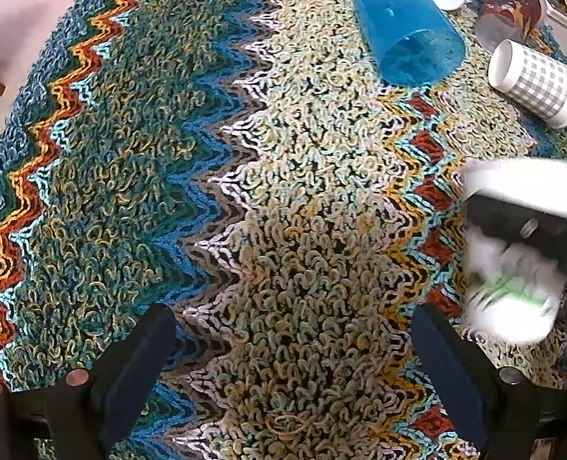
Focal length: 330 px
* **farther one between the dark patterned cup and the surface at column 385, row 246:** the dark patterned cup
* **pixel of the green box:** not found
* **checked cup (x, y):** column 539, row 88
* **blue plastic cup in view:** YES
